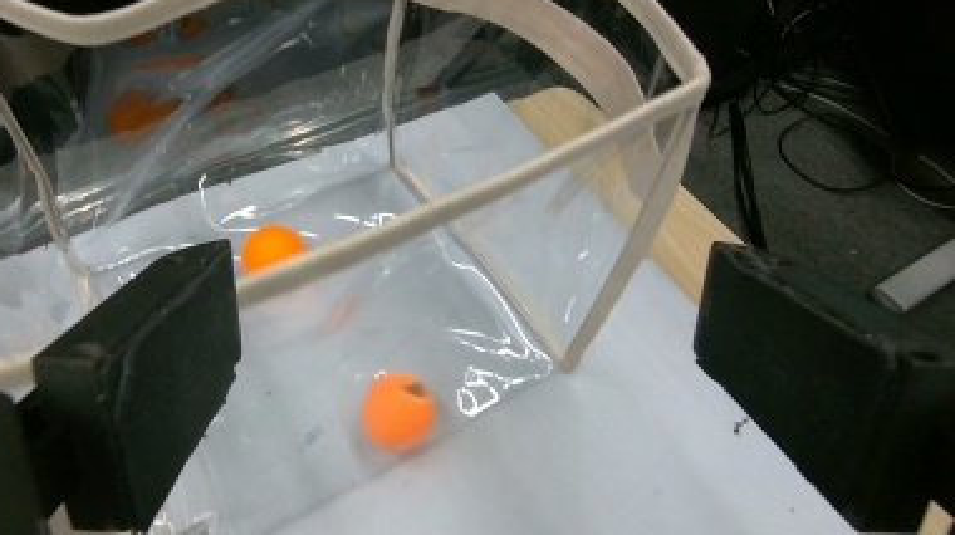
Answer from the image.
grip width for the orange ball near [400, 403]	4.2 centimetres
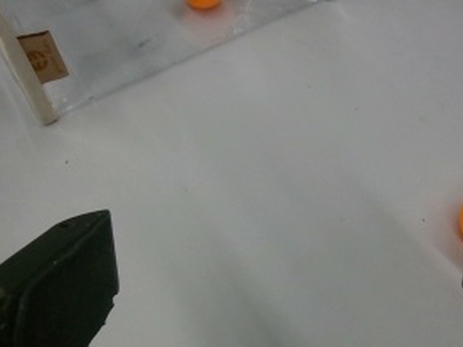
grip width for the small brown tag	1.7 centimetres
